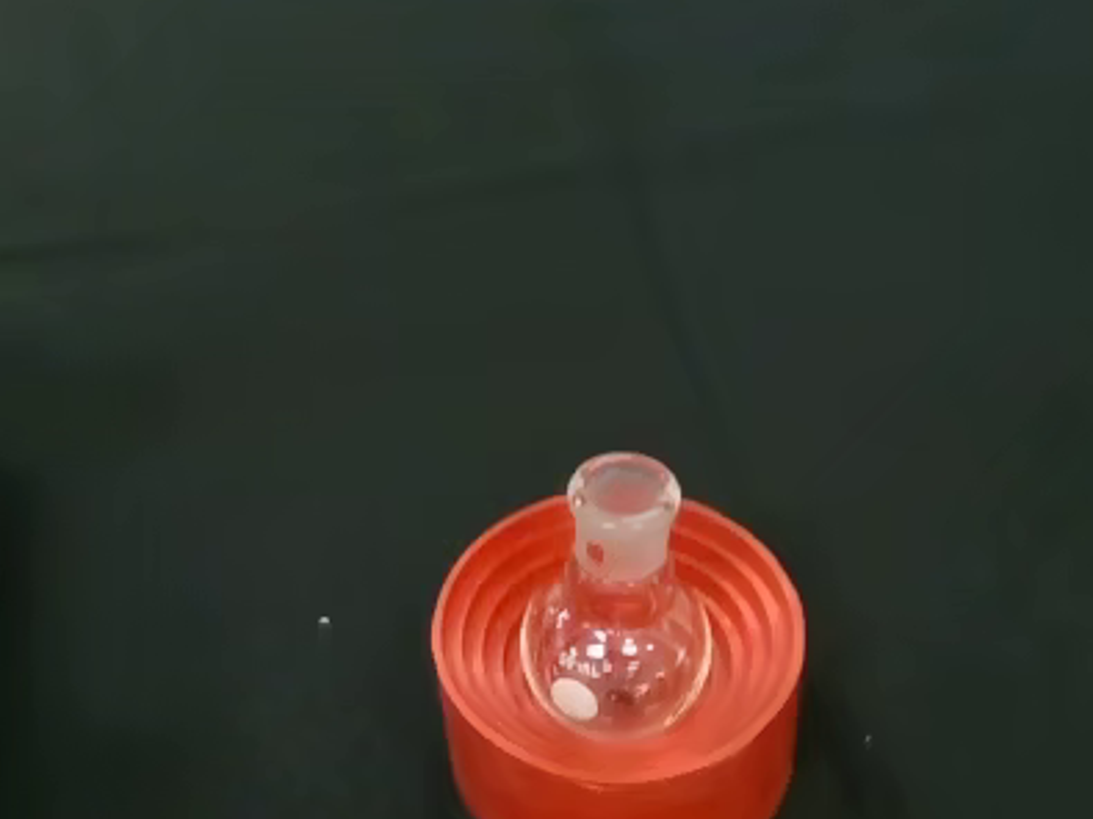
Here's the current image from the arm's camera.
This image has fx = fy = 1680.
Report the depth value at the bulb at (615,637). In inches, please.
16.6
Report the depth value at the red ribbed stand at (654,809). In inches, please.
16.1
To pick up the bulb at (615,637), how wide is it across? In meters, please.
0.041
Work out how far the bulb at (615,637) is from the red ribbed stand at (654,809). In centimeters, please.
4.3
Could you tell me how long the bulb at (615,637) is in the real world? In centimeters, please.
7.1
